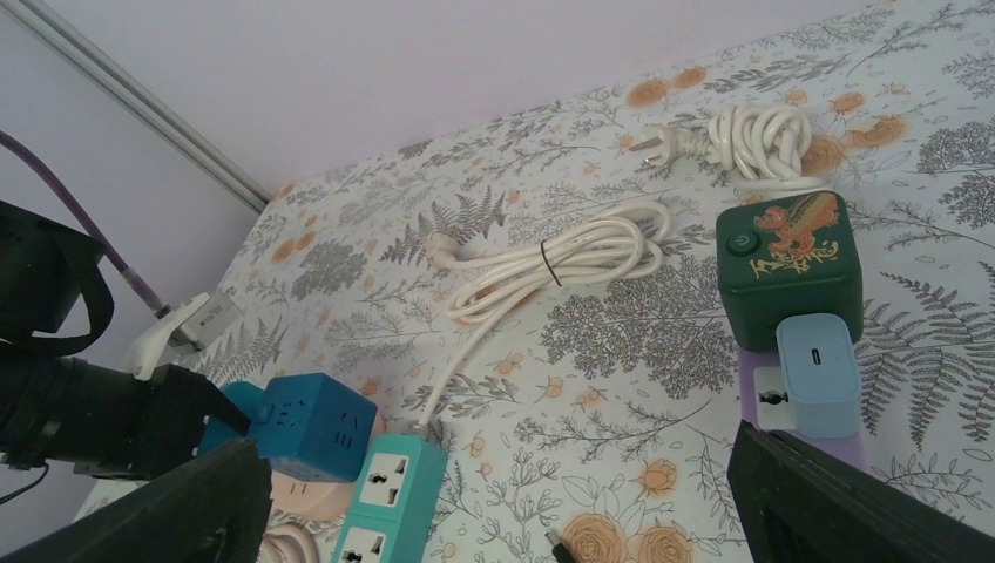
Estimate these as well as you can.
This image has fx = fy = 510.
- Would you agree or disagree that, from the camera's view, the blue plastic cube socket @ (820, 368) is not on the gripper's right?
- disagree
- If a left-to-right scan line sweeps across the photo, does it pass the gripper before or after the blue plastic cube socket?
- before
